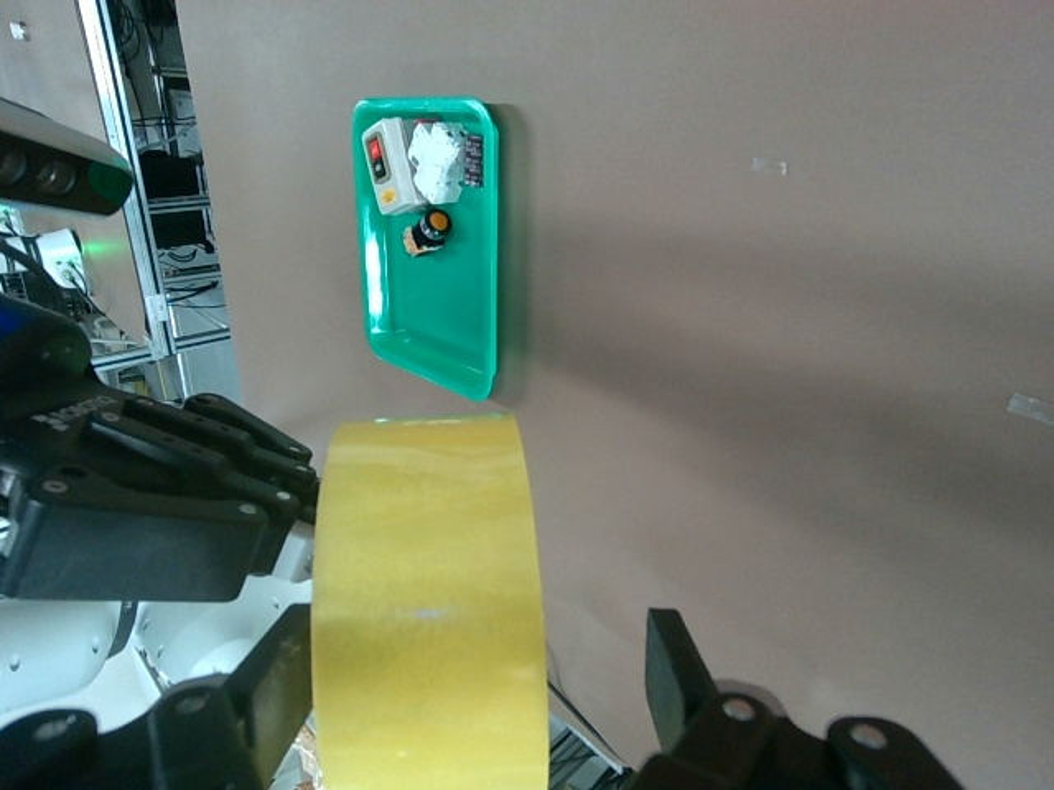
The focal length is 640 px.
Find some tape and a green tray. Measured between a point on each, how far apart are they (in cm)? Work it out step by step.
Tape: at (425, 609), depth: about 13.6 cm
Green tray: at (430, 305), depth: about 83.1 cm
Offset in the image plane: about 19.8 cm
Depth offset = 83.1 - 13.6 = 69.5 cm
Distance = sqrt(offset in the image plane^2 + depth offset^2) = sqrt(19.8^2 + 69.5^2) = 72.3 cm
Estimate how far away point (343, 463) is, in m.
0.159
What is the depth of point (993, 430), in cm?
42.4
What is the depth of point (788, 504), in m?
0.550
